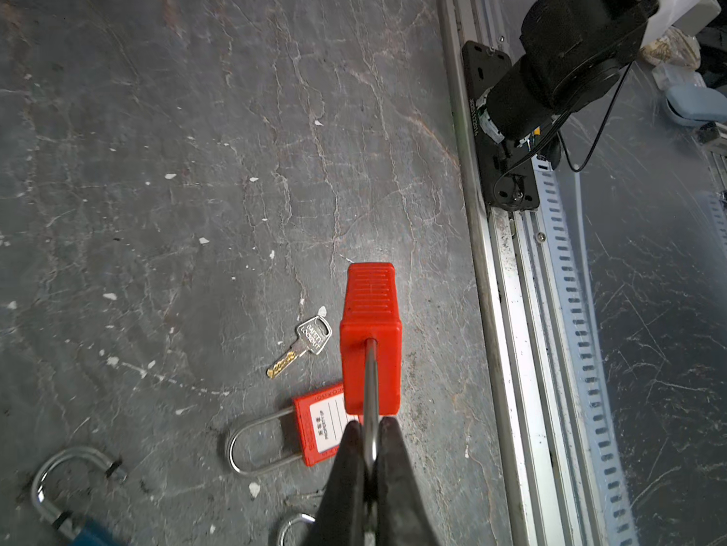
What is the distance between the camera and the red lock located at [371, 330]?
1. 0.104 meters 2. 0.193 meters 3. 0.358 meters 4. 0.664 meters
1.
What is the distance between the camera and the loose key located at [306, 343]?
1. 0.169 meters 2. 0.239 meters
2.
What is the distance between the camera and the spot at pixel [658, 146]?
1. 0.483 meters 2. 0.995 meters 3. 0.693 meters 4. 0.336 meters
1.
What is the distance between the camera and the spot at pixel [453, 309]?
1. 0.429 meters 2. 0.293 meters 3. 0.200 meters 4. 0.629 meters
2.
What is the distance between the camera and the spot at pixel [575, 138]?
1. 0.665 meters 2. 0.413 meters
2.
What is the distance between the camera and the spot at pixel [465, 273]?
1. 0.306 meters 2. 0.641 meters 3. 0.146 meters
1.
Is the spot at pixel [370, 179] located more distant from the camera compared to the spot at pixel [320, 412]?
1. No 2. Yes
2.
